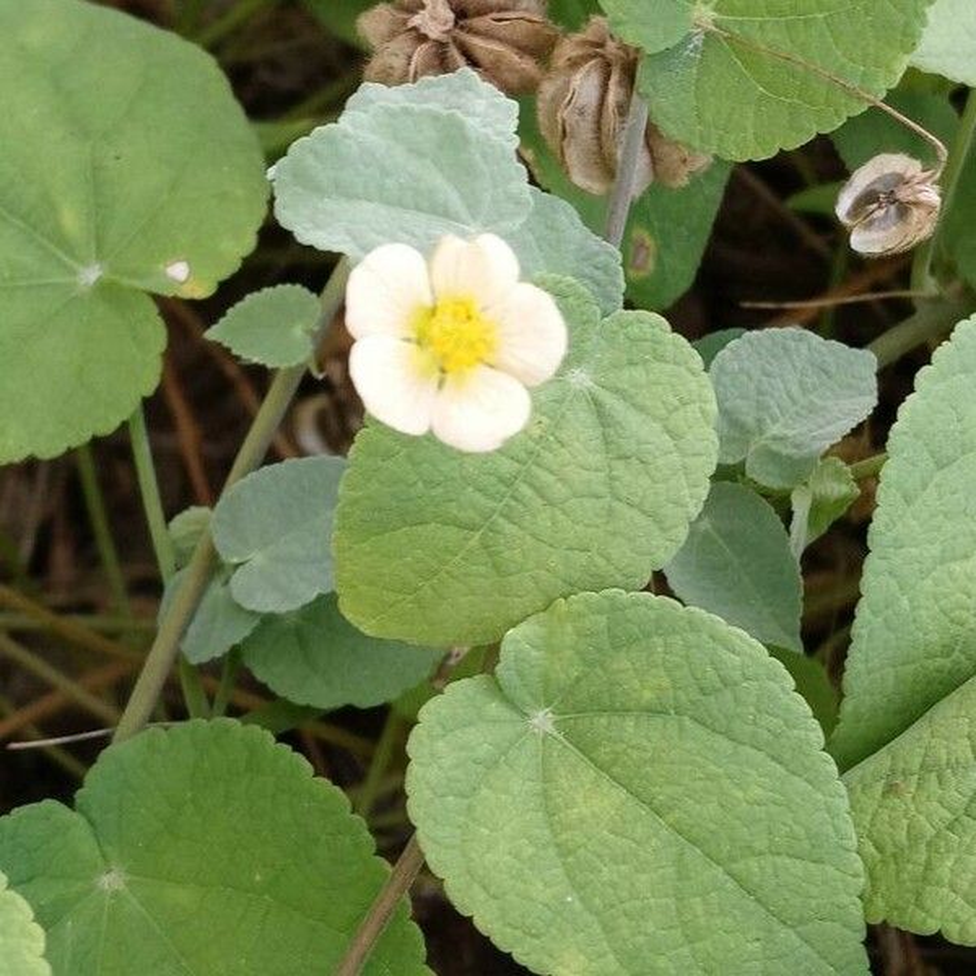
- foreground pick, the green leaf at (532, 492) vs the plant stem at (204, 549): green leaf
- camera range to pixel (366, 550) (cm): 21.6
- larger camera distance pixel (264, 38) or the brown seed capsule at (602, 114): pixel (264, 38)
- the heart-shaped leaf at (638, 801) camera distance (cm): 21.7
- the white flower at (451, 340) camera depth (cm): 20.1
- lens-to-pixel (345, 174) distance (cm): 21.3
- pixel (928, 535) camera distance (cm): 22.1
